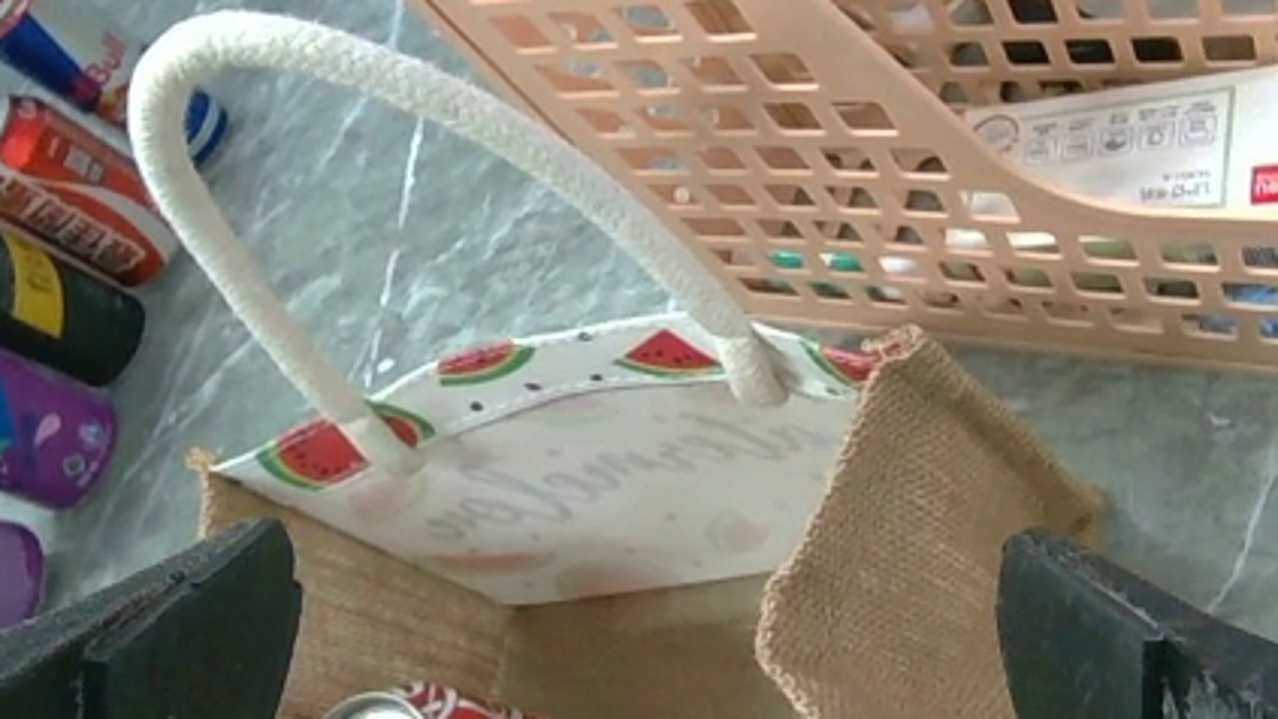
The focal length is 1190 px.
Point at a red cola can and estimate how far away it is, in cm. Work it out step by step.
Position in the image: (25, 161)
Opposite edges: (36, 238), (91, 134)
Apparent size = √((91 - 36)² + (238 - 134)²) = 118 px
Physical size ≈ 6.0 cm
Distance = focal length × physical size / apparent size = 1190 × 6.0 / 118 = 60.5 cm
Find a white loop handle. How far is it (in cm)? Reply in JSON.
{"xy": [222, 40], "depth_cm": 21.0}
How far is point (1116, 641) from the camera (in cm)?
11.2
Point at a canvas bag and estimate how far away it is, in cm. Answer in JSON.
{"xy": [820, 714], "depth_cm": 22.1}
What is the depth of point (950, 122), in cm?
28.4
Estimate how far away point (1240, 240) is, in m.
0.292
